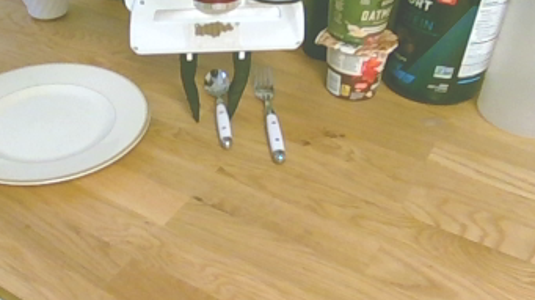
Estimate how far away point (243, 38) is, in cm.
69.4
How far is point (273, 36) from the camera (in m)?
0.693
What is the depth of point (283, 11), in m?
0.676
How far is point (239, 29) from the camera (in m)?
0.688
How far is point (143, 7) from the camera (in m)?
0.674
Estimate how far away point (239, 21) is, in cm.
68.3
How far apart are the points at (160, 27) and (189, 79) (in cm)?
7.6
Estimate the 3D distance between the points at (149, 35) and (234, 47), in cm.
9.7
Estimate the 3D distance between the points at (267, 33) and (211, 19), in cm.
6.6
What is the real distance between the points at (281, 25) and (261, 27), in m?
0.023
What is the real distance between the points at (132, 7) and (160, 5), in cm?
3.1
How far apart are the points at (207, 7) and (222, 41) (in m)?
0.049
